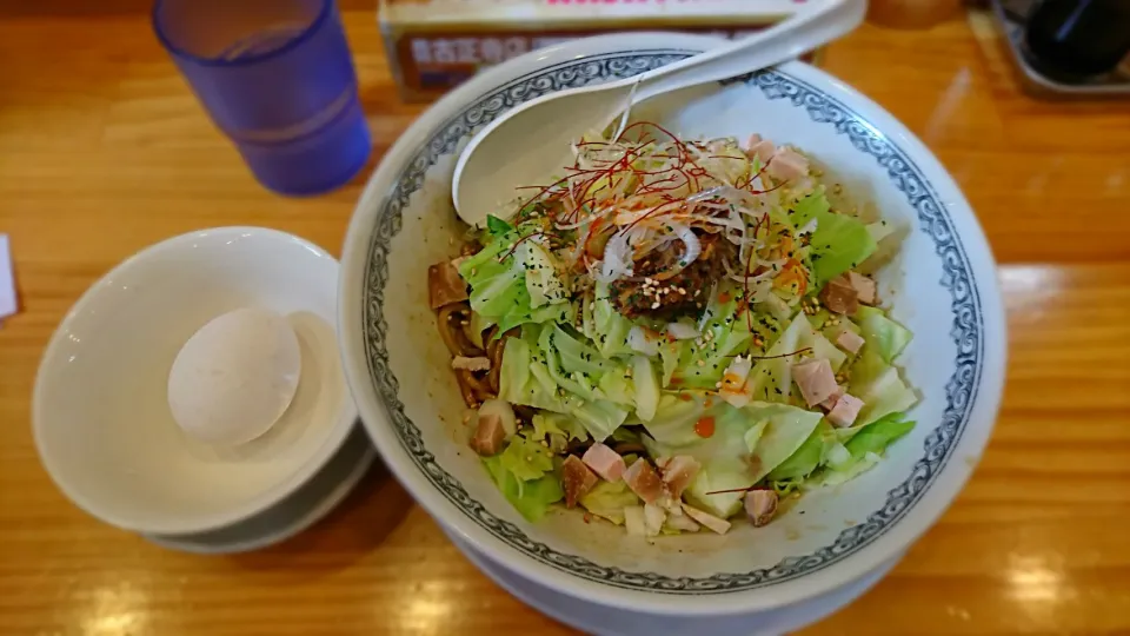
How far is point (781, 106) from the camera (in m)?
0.257
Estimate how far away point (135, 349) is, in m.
0.309
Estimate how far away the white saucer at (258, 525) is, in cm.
27.8
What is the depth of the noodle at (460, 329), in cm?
29.1
